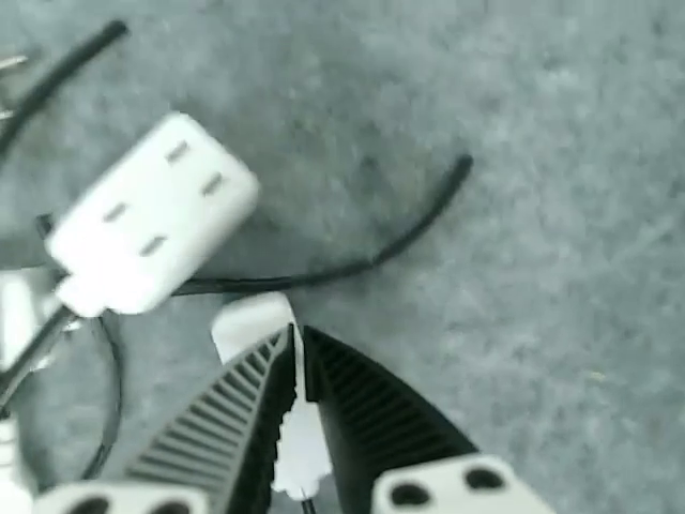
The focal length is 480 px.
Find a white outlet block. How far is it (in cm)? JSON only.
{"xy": [151, 227], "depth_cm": 11.3}
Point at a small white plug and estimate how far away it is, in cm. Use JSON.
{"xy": [256, 320], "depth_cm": 12.9}
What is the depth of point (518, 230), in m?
0.14
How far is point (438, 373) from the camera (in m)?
0.14
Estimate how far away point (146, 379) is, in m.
0.14
